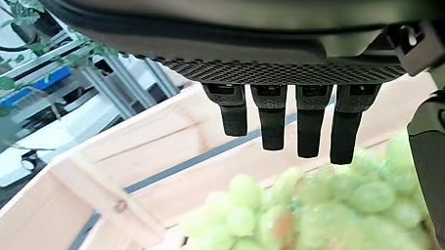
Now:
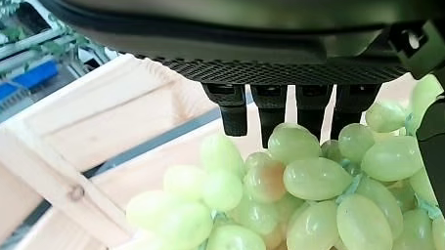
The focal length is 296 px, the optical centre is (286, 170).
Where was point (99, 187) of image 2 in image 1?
[137, 200]
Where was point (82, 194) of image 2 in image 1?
[125, 207]
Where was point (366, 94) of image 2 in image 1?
on the gripper
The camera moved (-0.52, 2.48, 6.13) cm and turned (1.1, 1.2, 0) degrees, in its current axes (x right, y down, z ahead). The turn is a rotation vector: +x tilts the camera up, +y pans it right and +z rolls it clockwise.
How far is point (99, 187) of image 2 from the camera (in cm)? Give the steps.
In image 1: (137, 200)
Lens distortion: small
Corrected for the turn = (137, 200) rotated by (-1.1, -1.2, 0) degrees = (129, 206)
Shift in x = 129 - 99 = 30 px
Pixels from centre = 129 - 286 = -157 px
Depth = (focal length * move right - pixels from centre * move ahead) / shift = (296 * (-0.52) - (-157) * 6.13) / 30 = (-153.92 - (-962.41)) / 30 = 808.49 / 30 = 26.9 cm
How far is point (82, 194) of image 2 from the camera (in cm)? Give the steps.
In image 1: (125, 207)
Lens distortion: small
Corrected for the turn = (125, 207) rotated by (-1.1, -1.2, 0) degrees = (116, 213)
Shift in x = 116 - 82 = 34 px
Pixels from centre = 116 - 286 = -170 px
Depth = (focal length * move right - pixels from centre * move ahead) / shift = (296 * (-0.52) - (-170) * 6.13) / 34 = (-153.92 - (-1042.1)) / 34 = 888.18 / 34 = 26.1 cm
